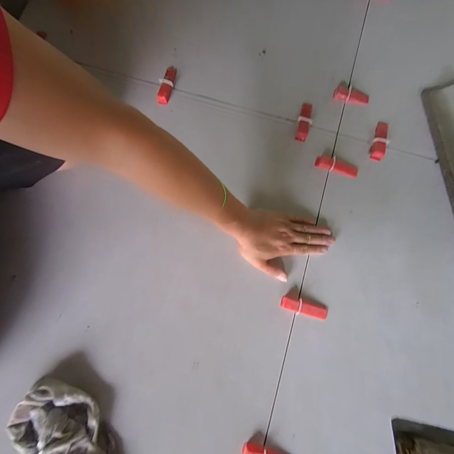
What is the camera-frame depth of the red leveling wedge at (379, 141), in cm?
49.9
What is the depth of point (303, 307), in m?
0.435
